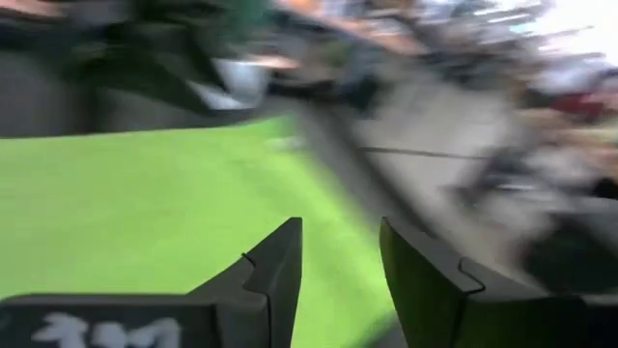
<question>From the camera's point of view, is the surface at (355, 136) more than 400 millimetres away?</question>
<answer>yep</answer>
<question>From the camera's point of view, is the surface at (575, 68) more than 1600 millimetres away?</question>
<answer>yep</answer>
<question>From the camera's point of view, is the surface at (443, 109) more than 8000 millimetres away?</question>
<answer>nope</answer>
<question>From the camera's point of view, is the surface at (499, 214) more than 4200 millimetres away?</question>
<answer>nope</answer>
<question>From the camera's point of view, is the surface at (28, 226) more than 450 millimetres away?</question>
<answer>nope</answer>
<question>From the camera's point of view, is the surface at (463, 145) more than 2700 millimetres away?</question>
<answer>yep</answer>
